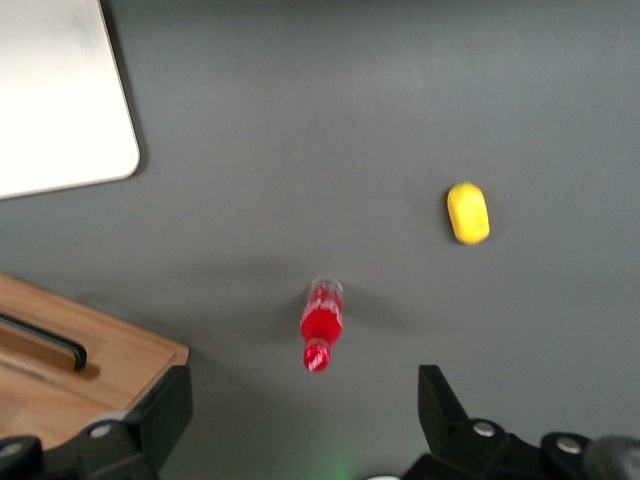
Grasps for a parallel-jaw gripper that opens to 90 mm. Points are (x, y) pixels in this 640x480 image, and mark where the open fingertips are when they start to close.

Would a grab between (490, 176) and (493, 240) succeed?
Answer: No

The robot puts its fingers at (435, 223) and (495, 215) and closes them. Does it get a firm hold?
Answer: Yes

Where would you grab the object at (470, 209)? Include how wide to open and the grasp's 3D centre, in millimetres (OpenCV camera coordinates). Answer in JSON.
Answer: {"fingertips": [[438, 217], [489, 205]], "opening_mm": 68, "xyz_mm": [189, -40, 522]}

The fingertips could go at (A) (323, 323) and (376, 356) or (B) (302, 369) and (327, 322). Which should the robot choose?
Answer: B

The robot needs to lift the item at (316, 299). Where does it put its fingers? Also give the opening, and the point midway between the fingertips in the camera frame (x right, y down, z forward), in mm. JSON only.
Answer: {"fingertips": [[296, 339], [340, 345]], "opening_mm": 50, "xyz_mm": [-7, 116, 439]}

